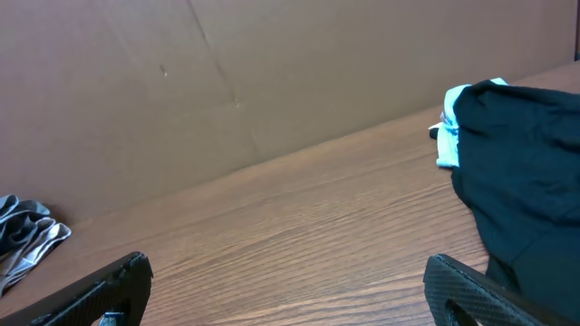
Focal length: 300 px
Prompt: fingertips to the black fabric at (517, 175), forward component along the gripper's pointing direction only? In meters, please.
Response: 0.207 m

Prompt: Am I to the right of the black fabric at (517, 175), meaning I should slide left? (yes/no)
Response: no

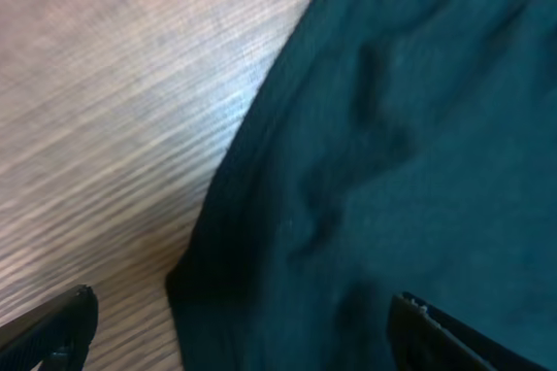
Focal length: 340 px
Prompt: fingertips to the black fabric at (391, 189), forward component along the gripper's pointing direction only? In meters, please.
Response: 0.051 m

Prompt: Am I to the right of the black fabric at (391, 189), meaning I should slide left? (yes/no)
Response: no

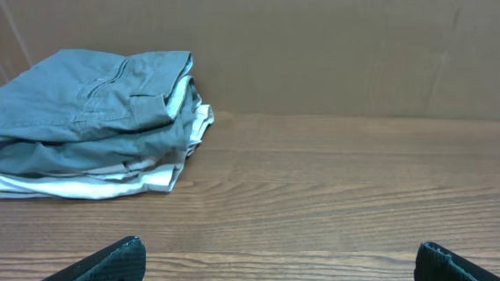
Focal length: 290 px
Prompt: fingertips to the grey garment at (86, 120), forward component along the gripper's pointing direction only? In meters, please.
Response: 0.249 m

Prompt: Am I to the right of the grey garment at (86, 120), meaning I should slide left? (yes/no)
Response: yes

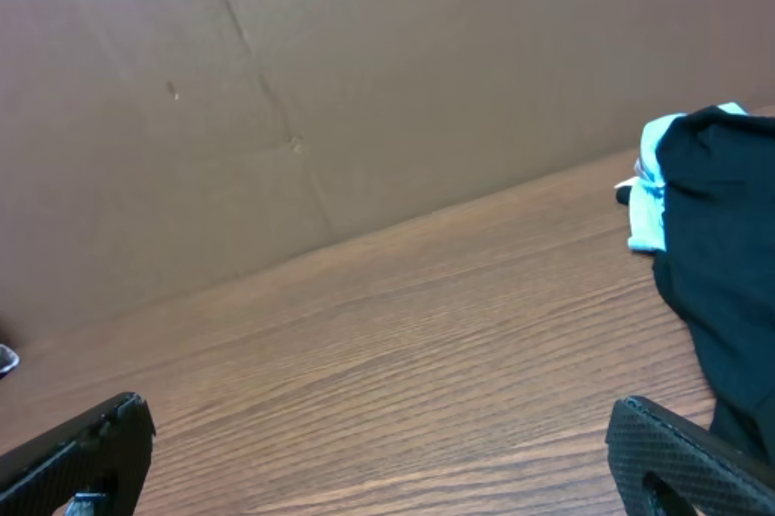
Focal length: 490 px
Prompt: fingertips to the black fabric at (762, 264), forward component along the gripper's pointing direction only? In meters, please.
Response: 0.207 m

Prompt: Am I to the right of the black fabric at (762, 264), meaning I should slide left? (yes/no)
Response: no

